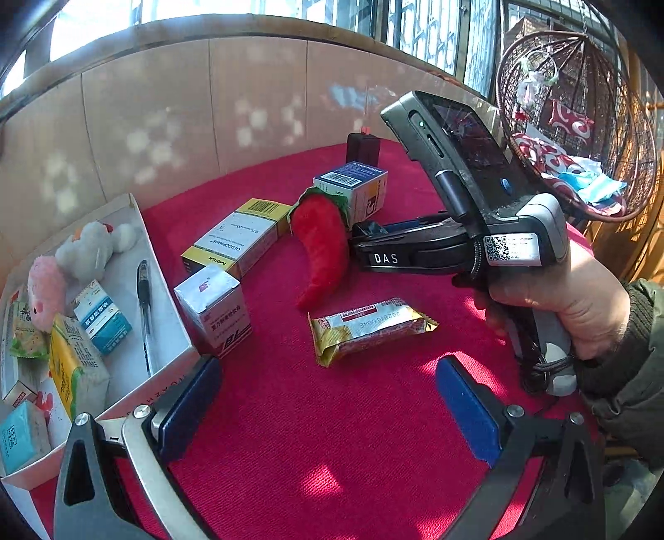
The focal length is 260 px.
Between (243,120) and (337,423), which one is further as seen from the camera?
(243,120)

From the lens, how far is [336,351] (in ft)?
0.493

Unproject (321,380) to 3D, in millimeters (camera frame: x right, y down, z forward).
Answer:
(-5, 63, 154)

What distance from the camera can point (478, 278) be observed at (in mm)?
117

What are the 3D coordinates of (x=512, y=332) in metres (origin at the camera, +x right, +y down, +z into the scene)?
(0.121, 0.033, 0.135)

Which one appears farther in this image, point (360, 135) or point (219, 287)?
point (360, 135)

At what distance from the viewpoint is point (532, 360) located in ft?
0.410

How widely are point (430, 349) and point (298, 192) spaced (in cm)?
26.5

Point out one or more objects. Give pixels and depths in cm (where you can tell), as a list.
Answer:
- white tray [166, 316]: 17.6 cm
- wicker chair [581, 124]
- gold snack bar [369, 326]: 15.8 cm
- chili [319, 249]: 20.5 cm

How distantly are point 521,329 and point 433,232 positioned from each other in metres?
0.089

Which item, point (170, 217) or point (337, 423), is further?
point (170, 217)

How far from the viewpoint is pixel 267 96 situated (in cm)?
35.7

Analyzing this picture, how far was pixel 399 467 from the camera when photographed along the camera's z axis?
11.4 cm

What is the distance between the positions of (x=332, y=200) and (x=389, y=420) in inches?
7.42

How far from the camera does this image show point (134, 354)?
0.486 ft

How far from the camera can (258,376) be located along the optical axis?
0.502 ft

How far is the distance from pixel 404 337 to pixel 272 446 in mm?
117

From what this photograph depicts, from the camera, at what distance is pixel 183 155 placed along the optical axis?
12.44 inches
